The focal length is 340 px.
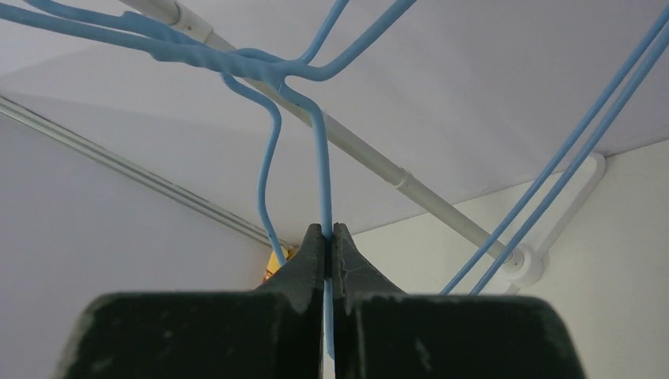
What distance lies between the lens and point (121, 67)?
605 mm

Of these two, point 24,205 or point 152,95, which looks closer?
point 152,95

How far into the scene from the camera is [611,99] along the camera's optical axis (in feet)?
1.339

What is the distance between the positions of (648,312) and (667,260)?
2.37 inches

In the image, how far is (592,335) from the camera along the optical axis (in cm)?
38.7

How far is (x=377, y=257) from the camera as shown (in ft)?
2.571

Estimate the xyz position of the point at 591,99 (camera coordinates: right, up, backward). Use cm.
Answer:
(31.5, 11.2, -41.2)

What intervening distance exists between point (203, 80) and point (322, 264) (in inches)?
22.24

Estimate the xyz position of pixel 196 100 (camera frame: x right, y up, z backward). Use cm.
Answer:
(-25.0, 16.5, -62.4)

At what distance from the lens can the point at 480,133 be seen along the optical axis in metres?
0.506

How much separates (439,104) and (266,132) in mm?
322

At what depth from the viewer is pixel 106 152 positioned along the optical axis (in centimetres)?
87.7

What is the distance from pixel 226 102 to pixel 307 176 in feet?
0.746

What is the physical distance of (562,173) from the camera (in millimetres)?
468

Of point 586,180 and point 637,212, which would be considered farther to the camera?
point 586,180

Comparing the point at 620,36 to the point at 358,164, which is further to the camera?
the point at 358,164

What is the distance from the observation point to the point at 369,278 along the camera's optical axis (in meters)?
0.086

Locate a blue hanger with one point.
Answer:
(205, 58)
